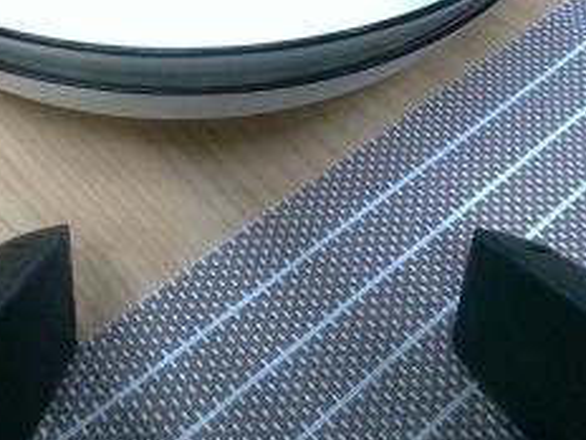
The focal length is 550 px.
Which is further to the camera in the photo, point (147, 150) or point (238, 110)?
point (147, 150)

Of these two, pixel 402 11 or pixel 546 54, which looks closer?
pixel 402 11

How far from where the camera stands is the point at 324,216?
0.390 feet

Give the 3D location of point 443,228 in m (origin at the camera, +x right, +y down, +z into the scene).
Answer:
(0.031, 0.002, 0.121)

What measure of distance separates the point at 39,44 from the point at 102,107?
18 millimetres

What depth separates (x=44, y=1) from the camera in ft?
0.399

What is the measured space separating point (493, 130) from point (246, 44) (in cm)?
7.4

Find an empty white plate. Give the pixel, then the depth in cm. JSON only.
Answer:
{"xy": [183, 24], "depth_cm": 12.3}

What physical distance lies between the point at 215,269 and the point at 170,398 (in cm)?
2.7

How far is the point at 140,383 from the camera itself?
0.095m

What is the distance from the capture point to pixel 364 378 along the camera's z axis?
10.2cm

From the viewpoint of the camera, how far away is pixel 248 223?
0.115 m

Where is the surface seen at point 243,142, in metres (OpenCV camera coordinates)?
(-0.012, -0.018, 0.126)

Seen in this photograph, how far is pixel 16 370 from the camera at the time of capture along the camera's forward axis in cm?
6.1

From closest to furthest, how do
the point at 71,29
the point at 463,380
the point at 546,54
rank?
the point at 71,29, the point at 463,380, the point at 546,54

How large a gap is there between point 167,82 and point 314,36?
0.025m

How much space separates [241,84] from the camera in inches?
3.70

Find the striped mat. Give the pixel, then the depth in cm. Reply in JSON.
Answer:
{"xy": [385, 355], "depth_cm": 10.5}

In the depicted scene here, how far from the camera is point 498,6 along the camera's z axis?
161 mm
